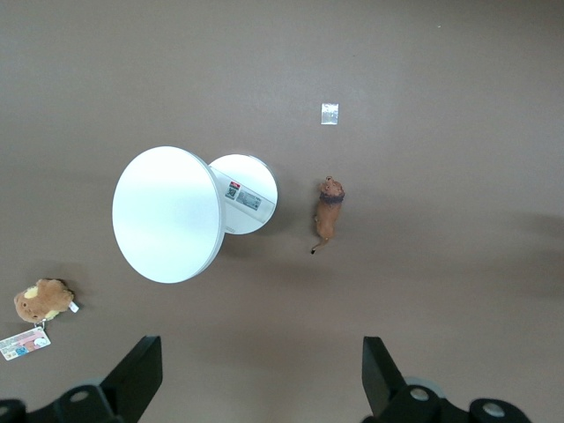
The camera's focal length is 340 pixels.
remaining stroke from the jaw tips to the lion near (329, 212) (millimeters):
315
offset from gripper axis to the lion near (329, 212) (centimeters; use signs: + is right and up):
(+7.1, +3.8)
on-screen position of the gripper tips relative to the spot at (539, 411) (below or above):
above
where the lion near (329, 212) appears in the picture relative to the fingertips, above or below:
above
